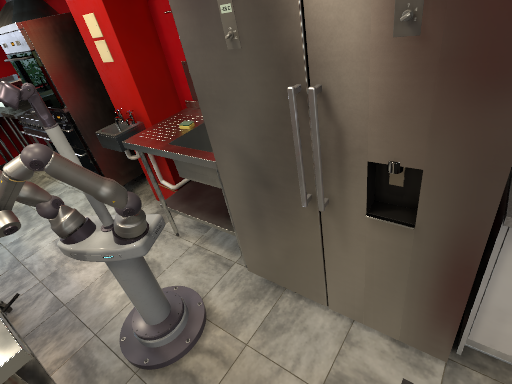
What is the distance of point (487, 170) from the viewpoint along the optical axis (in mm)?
874

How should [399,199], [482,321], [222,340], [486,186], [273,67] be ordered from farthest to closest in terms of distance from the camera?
[222,340], [482,321], [399,199], [273,67], [486,186]

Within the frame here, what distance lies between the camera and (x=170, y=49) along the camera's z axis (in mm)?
2330

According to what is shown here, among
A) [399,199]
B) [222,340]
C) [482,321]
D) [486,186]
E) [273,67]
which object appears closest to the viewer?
[486,186]

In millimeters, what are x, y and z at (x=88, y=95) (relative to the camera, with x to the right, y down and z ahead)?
(-1542, -888, 2803)

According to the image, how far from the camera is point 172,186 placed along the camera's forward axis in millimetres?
2726

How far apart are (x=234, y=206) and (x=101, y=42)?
1.599m

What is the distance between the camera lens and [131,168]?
10.838 feet

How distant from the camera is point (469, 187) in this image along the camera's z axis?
3.051 ft

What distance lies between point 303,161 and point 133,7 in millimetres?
1797

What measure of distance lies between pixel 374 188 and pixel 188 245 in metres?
1.715

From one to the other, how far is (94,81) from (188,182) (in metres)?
1.268

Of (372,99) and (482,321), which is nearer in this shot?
(372,99)

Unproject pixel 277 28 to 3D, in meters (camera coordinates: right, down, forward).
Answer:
(0.071, -0.542, 1.010)

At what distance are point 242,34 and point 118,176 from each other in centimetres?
255.8

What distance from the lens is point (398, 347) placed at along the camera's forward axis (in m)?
1.570

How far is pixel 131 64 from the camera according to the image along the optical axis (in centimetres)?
220.7

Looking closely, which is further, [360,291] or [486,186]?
[360,291]

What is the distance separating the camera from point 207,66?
1284 mm

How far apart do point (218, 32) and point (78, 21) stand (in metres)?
1.723

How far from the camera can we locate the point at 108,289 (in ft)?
7.483

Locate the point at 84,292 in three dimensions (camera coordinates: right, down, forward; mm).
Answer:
(-1296, 760, 2301)

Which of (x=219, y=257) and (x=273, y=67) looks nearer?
(x=273, y=67)
